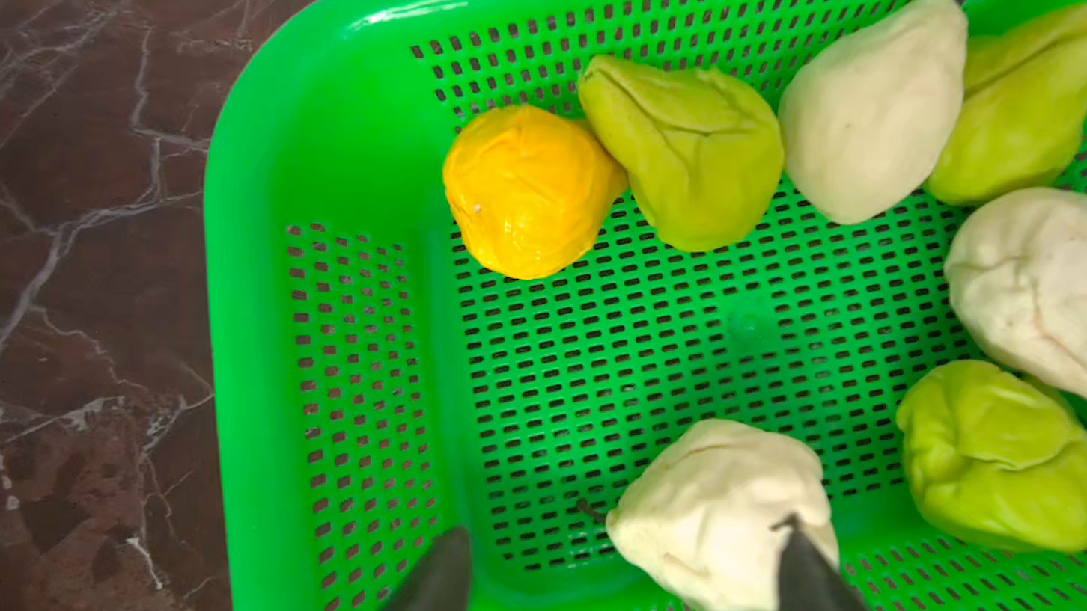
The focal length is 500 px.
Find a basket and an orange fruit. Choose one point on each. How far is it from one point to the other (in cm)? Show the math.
Basket: at (433, 393), depth ≈ 23.2 cm
Orange fruit: at (533, 178), depth ≈ 19.1 cm
Difference across the image ≈ 10.1 cm
Depth difference = 23.2 − 19.1 = 4.1 cm
Straight-line distance = √(difference across the image² + depth difference²) = √(10.1² + 4.1²) = 10.9 cm
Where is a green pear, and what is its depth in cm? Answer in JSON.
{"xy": [1037, 72], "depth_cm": 19.6}
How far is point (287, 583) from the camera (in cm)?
14.8
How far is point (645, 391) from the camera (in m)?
0.244
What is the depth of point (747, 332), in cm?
24.9
